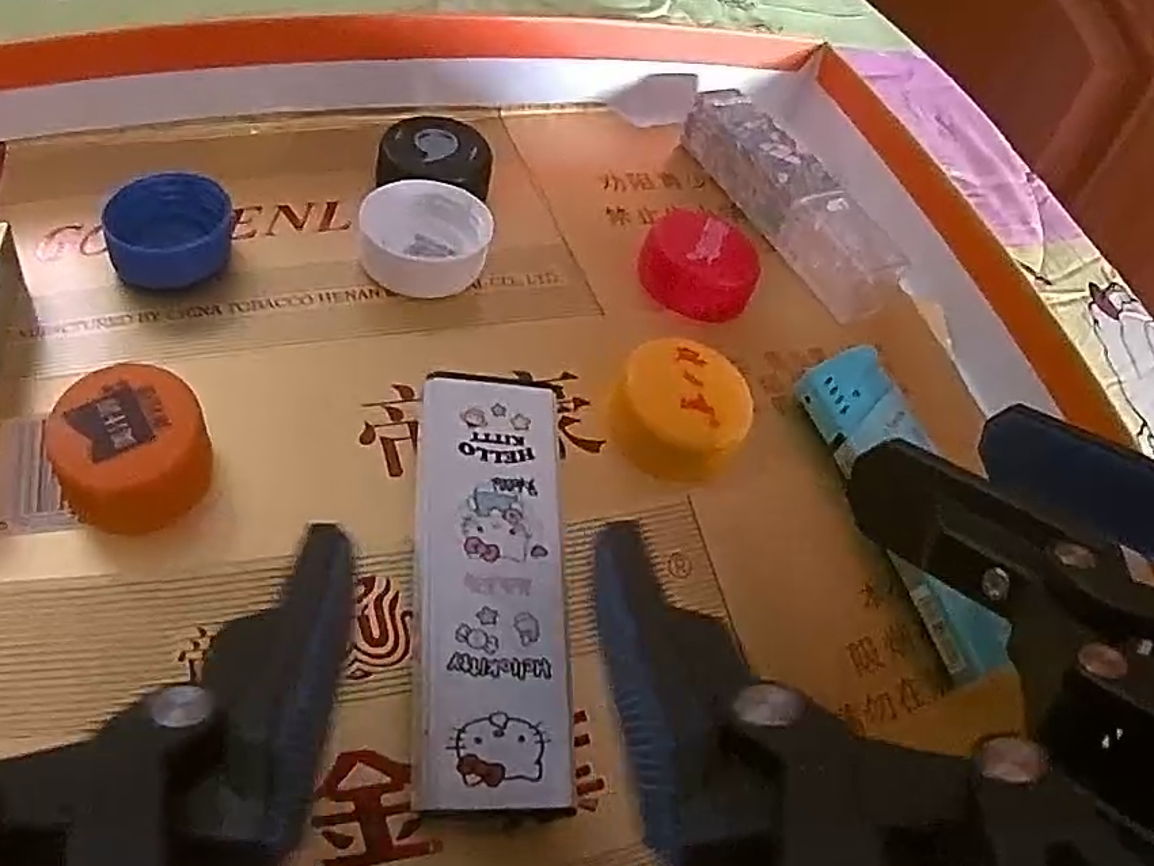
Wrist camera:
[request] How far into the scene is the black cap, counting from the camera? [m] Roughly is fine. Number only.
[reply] 0.21
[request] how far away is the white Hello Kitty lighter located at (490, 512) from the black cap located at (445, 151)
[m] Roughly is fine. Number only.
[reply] 0.10
